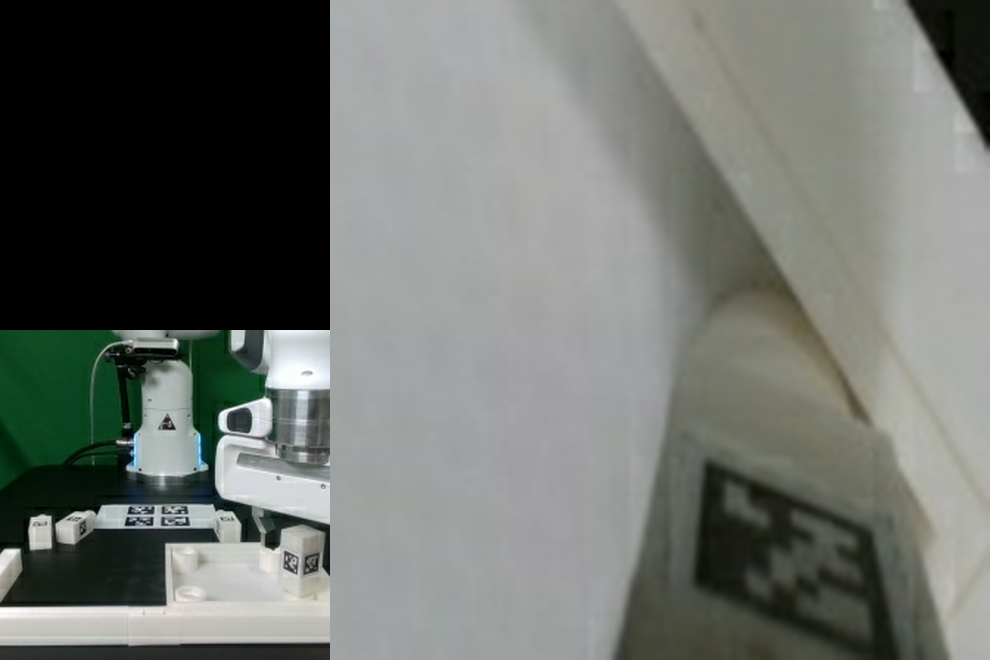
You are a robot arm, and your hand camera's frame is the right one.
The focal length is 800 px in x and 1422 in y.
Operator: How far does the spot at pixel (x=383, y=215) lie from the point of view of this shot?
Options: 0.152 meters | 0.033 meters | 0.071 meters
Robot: 0.152 meters
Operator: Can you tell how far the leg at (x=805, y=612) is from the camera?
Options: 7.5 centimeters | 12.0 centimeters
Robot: 7.5 centimeters
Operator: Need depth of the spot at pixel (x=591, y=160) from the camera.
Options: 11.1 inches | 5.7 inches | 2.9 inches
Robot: 5.7 inches
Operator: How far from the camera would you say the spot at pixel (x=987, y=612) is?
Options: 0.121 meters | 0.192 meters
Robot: 0.121 meters
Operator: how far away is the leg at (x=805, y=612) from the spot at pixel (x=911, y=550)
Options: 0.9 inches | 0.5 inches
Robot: 0.9 inches
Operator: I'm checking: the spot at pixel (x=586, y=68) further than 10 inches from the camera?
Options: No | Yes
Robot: No
